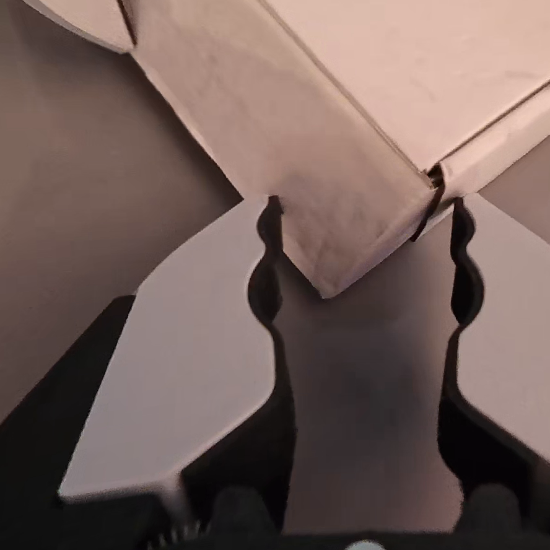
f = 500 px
- more distant of the spot at pixel (388,55) / the spot at pixel (125,338): the spot at pixel (388,55)
- the spot at pixel (468,240)–the spot at pixel (159,90) distance: 4.7 inches
- the spot at pixel (159,90) depth from viewpoint: 6.8 inches
- d(the spot at pixel (125,338), the spot at pixel (454,87)): 3.6 inches
- distance from camera to the spot at pixel (5,51): 7.7 inches
- depth reading for the spot at pixel (454,87): 4.5 inches
